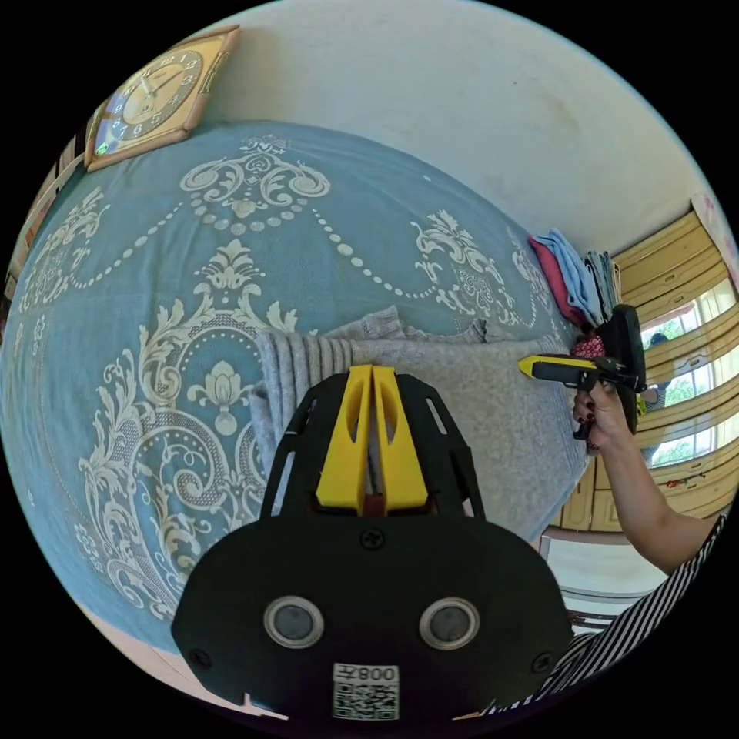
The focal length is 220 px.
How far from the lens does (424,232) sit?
366mm

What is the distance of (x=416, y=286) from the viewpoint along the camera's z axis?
30.4 centimetres

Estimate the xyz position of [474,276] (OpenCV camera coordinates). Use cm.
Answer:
(21.4, -20.4, 39.2)

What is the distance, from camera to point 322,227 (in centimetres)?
26.8

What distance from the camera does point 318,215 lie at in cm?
27.0

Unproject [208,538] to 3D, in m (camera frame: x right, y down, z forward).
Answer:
(-0.156, 0.156, 0.133)

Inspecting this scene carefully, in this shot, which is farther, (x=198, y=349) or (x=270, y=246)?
(x=270, y=246)

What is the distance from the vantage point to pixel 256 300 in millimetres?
210

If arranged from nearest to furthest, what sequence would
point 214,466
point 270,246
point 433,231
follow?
point 214,466, point 270,246, point 433,231

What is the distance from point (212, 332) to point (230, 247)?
0.118 m

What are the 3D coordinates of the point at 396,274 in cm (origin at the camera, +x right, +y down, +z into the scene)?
(3.6, -14.6, 29.4)

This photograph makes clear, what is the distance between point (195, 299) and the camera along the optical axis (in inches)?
7.04

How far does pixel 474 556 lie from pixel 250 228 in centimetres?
35.7

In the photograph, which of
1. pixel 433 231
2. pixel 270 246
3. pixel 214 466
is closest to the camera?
pixel 214 466

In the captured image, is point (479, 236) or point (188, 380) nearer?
point (188, 380)

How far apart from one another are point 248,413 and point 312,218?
28.3 cm

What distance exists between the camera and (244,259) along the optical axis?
0.211 meters

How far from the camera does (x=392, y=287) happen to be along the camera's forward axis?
0.932ft

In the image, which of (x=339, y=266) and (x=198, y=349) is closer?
(x=198, y=349)

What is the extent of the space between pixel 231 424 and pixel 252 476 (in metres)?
0.053

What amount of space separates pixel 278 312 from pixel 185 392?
12.8cm

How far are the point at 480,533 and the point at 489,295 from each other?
1.540ft

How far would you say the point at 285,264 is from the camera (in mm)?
233
